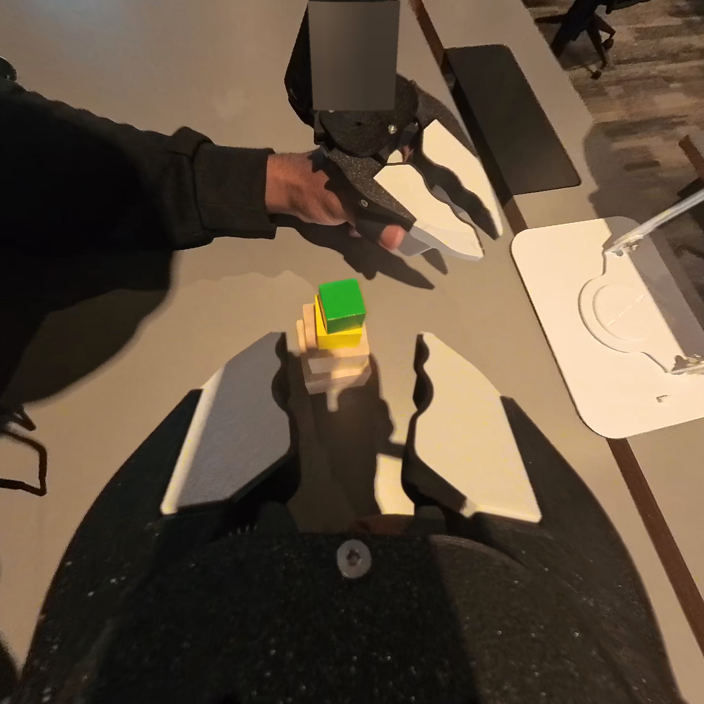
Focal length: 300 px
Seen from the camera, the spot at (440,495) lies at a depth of 67 mm.
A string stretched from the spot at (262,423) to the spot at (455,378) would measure 60 mm.
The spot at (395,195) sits 198 mm from the camera.
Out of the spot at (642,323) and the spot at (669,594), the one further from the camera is the spot at (642,323).
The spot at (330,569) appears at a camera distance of 47 mm.
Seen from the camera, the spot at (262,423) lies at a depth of 78 mm.
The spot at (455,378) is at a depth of 95 mm.
